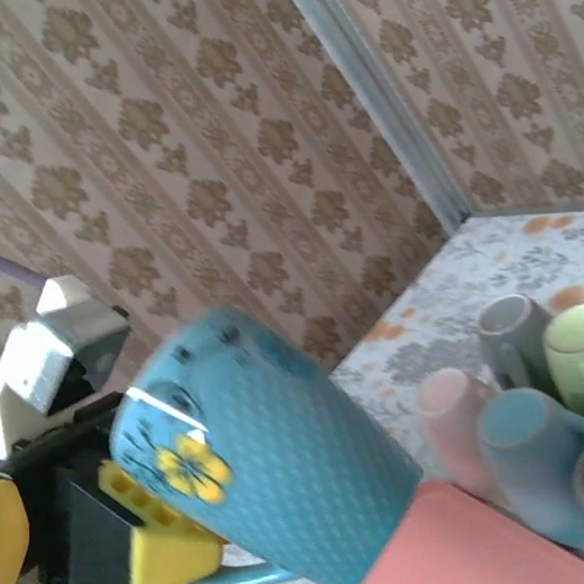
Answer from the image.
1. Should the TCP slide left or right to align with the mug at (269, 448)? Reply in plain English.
It's left for the mug at (269, 448).
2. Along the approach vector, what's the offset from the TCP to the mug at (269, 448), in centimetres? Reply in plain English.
Still 8.7 centimetres.
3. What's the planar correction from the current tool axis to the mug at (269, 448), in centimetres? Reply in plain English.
It's 1.2 centimetres to the left and 6.4 centimetres down.
